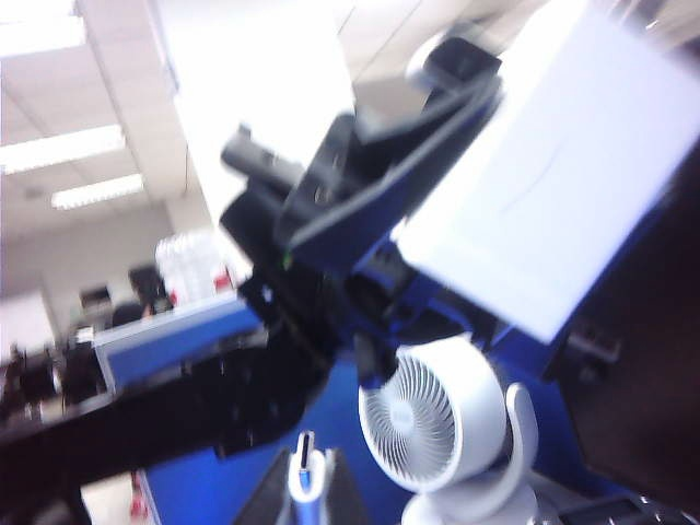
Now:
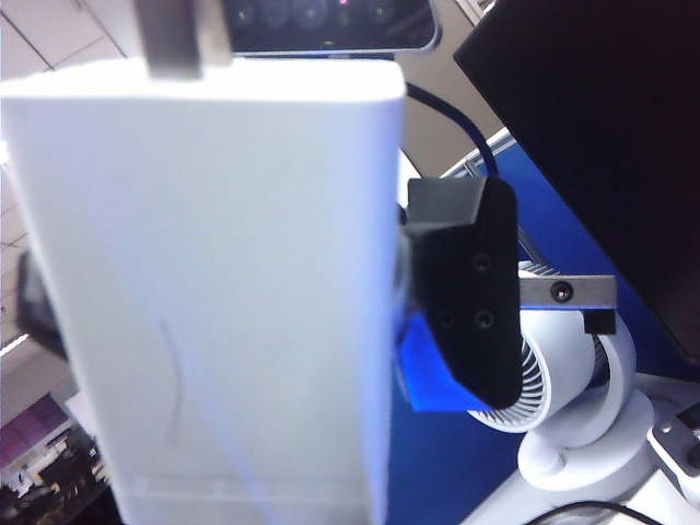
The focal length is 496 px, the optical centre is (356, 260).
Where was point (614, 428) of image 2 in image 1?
[499, 513]
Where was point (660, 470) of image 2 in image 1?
out of view
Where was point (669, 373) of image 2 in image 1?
[558, 478]
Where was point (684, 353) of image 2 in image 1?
[584, 459]
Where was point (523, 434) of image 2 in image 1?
[414, 496]
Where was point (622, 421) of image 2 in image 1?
[507, 510]
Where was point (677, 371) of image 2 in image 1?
[566, 477]
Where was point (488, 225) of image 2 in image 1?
moved
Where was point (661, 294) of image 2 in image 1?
[582, 401]
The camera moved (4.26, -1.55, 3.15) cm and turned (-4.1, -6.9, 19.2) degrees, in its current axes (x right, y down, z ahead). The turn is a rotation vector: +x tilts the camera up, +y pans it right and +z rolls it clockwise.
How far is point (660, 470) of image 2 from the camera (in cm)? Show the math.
In image 1: out of view, so can't triangulate
Depth by eye ≈ 57.1 cm
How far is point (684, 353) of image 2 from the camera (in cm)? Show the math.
In image 1: (584, 459)
Lens distortion: small
Corrected for the turn = (584, 459) rotated by (4.1, 6.9, -19.2) degrees = (706, 333)
Shift in x = 706 - 684 = 22 px
Pixels from centre = 706 - 356 = 350 px
Depth = (focal length * move right - pixels from centre * move ahead) / shift = (496 * 4.26 - 350 * 3.15) / 22 = (2112.96 - 1102.5) / 22 = 1010.46 / 22 = 45.9 cm
